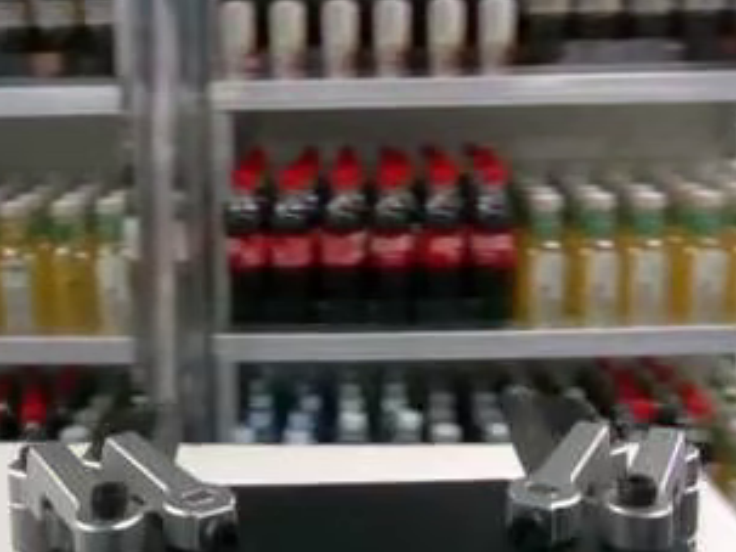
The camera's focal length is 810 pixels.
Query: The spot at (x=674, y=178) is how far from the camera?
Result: 1.260 meters, roughly.
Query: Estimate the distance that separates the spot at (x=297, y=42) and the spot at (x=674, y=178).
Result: Around 0.614 meters, point to point.
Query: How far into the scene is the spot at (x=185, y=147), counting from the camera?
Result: About 1.064 meters.
